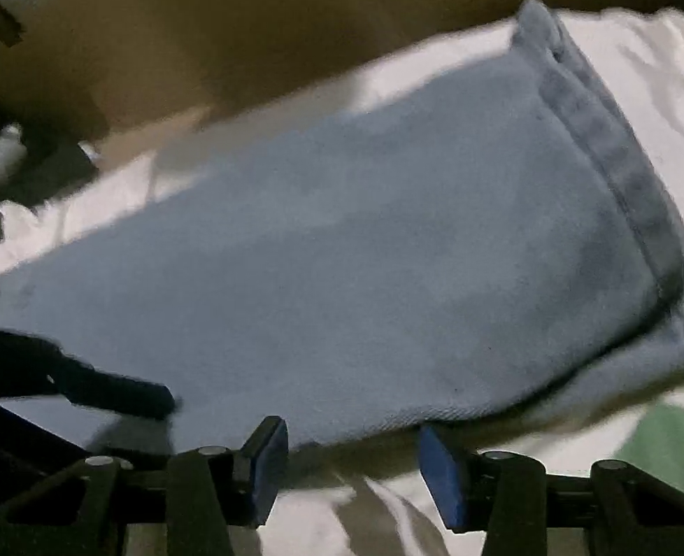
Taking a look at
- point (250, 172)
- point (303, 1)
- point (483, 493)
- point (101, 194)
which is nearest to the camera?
point (483, 493)

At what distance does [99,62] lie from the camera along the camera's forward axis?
56.2 cm

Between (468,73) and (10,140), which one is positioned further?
(10,140)

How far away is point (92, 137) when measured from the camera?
2.367 feet

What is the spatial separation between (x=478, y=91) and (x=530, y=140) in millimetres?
55

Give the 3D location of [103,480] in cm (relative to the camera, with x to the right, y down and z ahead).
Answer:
(-4.1, 3.3, 7.6)

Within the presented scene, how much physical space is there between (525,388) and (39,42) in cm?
71.3

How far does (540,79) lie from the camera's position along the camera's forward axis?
22.0 cm

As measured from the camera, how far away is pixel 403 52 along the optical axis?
350 mm

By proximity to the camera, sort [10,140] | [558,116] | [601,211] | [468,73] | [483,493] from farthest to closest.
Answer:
[10,140], [468,73], [558,116], [601,211], [483,493]

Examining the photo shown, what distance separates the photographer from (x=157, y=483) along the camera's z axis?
0.269 ft

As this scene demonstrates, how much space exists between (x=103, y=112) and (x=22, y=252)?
0.814 ft

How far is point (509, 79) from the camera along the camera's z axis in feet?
0.77

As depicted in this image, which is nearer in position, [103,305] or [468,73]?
[468,73]

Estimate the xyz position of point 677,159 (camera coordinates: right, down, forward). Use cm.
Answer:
(14.0, -5.3, 18.0)

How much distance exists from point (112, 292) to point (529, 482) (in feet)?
1.09

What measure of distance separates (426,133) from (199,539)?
223 mm

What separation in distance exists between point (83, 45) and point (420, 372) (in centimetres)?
59.8

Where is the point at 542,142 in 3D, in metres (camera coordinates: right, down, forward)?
(0.082, -0.057, 0.196)

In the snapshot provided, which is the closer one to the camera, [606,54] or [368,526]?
[368,526]

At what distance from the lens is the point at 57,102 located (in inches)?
26.12

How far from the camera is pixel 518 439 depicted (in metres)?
0.16

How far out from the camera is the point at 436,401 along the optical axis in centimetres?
17.5
